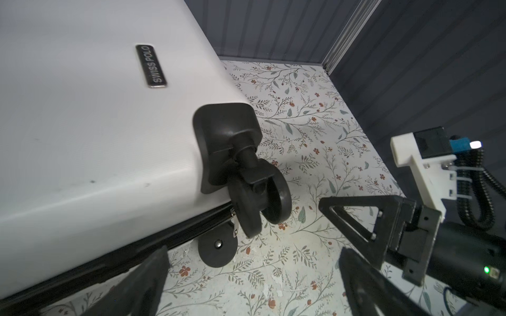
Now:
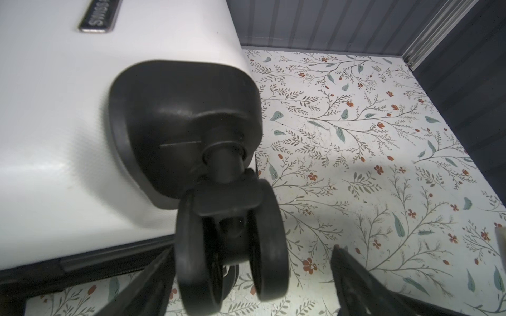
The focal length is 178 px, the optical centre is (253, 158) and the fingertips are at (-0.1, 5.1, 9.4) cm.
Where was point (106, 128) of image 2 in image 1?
[198, 146]
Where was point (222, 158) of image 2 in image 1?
[247, 154]
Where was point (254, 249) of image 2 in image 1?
[271, 199]
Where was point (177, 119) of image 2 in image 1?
[225, 136]
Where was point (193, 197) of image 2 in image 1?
[241, 176]
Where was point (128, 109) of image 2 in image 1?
[204, 134]
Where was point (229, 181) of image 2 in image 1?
[255, 165]
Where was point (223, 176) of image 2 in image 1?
[251, 164]
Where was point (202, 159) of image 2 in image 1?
[235, 157]
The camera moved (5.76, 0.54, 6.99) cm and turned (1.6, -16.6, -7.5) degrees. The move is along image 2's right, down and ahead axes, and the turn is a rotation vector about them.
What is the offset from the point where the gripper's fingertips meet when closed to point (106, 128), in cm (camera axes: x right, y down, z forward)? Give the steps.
In image 1: (198, 146)
Lens distortion: small
Without the rotation = (198, 146) rotated by (-1.6, 16.6, 7.5) degrees = (253, 148)
Shift in x = 253 - 106 = 147 px
Pixels from centre = 253 - 253 = 0 px
Depth = (focal length × move right - pixels from centre × move ahead) / shift = (178 × 5.76 - 0 × 6.99) / 147 = (1025.28 - 0) / 147 = 1025.28 / 147 = 7.0 cm
Right of the camera = (x - centre x) × depth / focal length = (106 - 253) × 7.0 / 178 = -5.8 cm
Down from the camera = (y - centre y) × depth / focal length = (128 - 158) × 7.0 / 178 = -1.2 cm
From the fingertips = (right, down, depth) - fingertips = (-5.8, -1.2, 7.0) - (-0.1, 5.1, 9.4) = (-5.7, -6.3, -2.4) cm
Between the fingers? no
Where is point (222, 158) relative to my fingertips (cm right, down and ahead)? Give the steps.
In image 1: (247, 154)
Lens distortion: small
Without the rotation = (247, 154) rotated by (-1.6, 16.6, 7.5) degrees = (300, 162)
Shift in x = 300 - 222 = 78 px
Pixels from centre = 300 - 253 = 47 px
Depth = (focal length × move right - pixels from centre × move ahead) / shift = (178 × 5.76 - 47 × 6.99) / 78 = (1025.28 - 328.53) / 78 = 696.75 / 78 = 8.9 cm
Right of the camera = (x - centre x) × depth / focal length = (222 - 253) × 8.9 / 178 = -1.6 cm
Down from the camera = (y - centre y) × depth / focal length = (158 - 158) × 8.9 / 178 = 0.0 cm
From the fingertips = (right, down, depth) - fingertips = (-1.6, 0.0, 8.9) - (-0.1, 5.1, 9.4) = (-1.5, -5.1, -0.5) cm
Between the fingers? no
